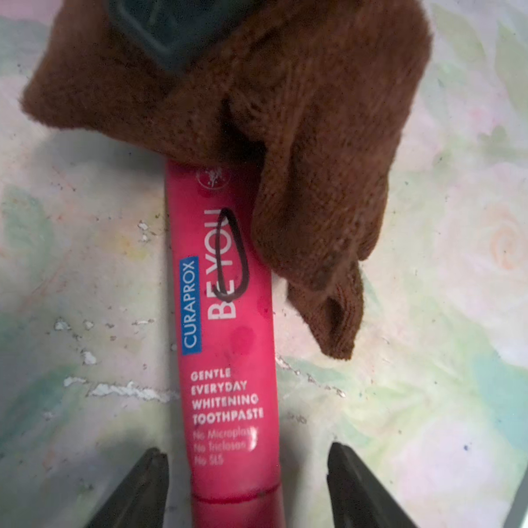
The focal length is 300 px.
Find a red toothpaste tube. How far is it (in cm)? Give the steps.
Pixel: (222, 279)
Endpoints: (177, 348), (273, 341)
Span in the image = √((273 − 177)² + (348 − 341)²) = 96 px
True span ≈ 3.0 cm
Depth = focal length × true span / span in the image = 300 × 3.0 / 96 = 9.4 cm
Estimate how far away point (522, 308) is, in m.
0.134
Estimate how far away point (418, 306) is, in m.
0.128
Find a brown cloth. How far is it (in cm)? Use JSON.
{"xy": [296, 96], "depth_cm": 6.3}
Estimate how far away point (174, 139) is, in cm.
7.9
